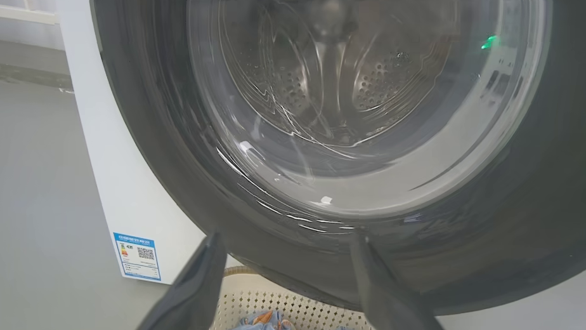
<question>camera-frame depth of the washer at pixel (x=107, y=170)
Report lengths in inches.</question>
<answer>~16.8 in</answer>
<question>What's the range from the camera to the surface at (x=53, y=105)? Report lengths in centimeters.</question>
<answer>~105.4 cm</answer>
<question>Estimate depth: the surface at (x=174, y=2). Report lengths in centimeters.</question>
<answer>~31.0 cm</answer>
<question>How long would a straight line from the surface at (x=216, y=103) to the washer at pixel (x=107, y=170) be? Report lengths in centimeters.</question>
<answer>~18.7 cm</answer>
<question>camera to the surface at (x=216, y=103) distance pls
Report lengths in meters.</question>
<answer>~0.373 m</answer>
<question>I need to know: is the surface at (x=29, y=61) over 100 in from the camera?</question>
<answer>no</answer>
